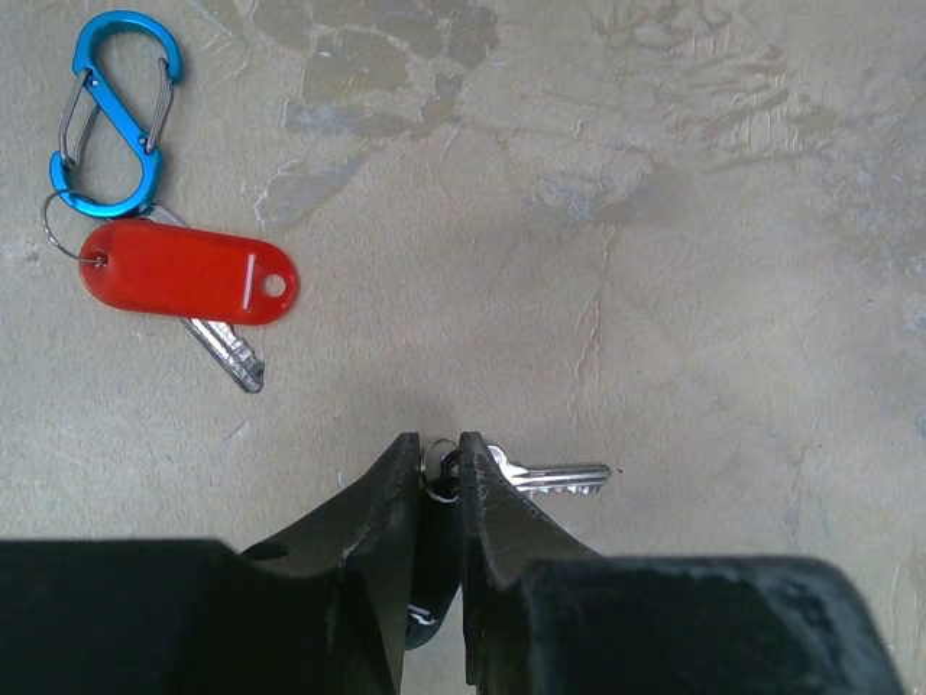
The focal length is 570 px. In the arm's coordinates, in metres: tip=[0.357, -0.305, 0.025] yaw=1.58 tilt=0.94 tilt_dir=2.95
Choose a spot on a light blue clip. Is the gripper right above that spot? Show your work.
Light blue clip: at (102, 28)
Where the gripper would land: (432, 444)
Gap right in the image ≈ -0.083 m
Gap up in the image ≈ 0.101 m
Image right, in the arm's axes = (cos(yaw), sin(yaw)) = (cos(1.58), sin(1.58)) = (-0.009, 1.000)
Image up, in the arm's axes = (-sin(yaw), cos(yaw)) = (-1.000, -0.009)
Move = gap right · image right + gap up · image up = -0.083 · (-0.009, 1.000) + 0.101 · (-1.000, -0.009) = (-0.100, -0.084) m
Target = tip + move = (0.357, -0.305) + (-0.100, -0.084) = (0.257, -0.389) m
Length of the move = √((-0.100)² + (-0.084)²) = 0.131 m
Lined up (within 0.02 m)? 0.131 ≥ 0.02, so no
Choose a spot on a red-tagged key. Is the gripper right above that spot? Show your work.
Red-tagged key: at (159, 268)
Where the gripper would land: (432, 444)
Gap right in the image ≈ -0.069 m
Gap up in the image ≈ 0.044 m
Image right, in the arm's axes = (cos(yaw), sin(yaw)) = (cos(1.58), sin(1.58)) = (-0.009, 1.000)
Image up, in the arm's axes = (-sin(yaw), cos(yaw)) = (-1.000, -0.009)
Move = gap right · image right + gap up · image up = -0.069 · (-0.009, 1.000) + 0.044 · (-1.000, -0.009) = (-0.043, -0.069) m
Target = tip + move = (0.357, -0.305) + (-0.043, -0.069) = (0.314, -0.374) m
Length of the move = √((-0.043)² + (-0.069)²) = 0.081 m
Lined up (within 0.02 m)? 0.081 ≥ 0.02, so no
